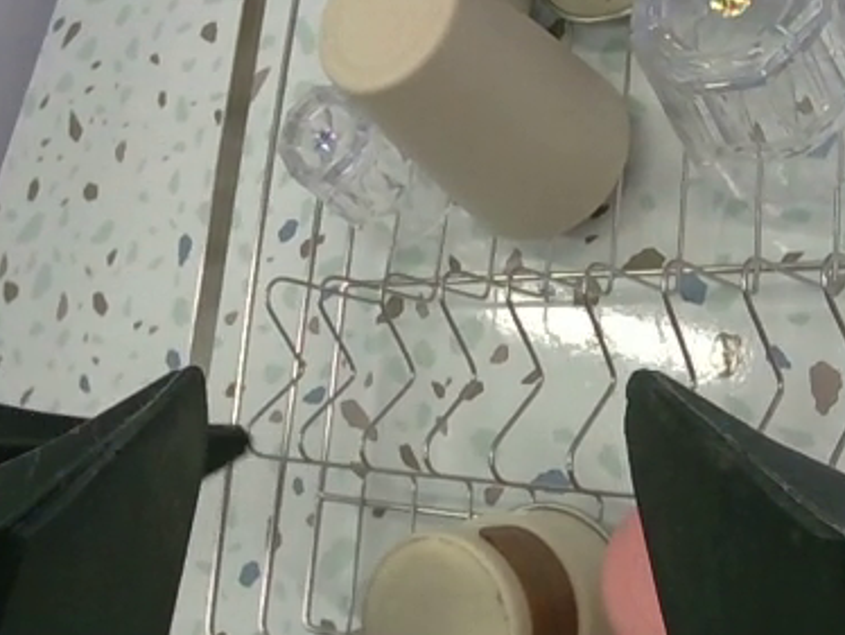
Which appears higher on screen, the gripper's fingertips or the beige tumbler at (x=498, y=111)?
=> The beige tumbler at (x=498, y=111).
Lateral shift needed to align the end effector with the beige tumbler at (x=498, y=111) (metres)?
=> Right by 0.03 metres.
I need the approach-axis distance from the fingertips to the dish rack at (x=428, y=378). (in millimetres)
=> 171 millimetres.
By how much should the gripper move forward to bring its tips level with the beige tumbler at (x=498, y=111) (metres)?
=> 0.17 metres.
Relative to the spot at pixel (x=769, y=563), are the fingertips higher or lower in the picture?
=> Higher.
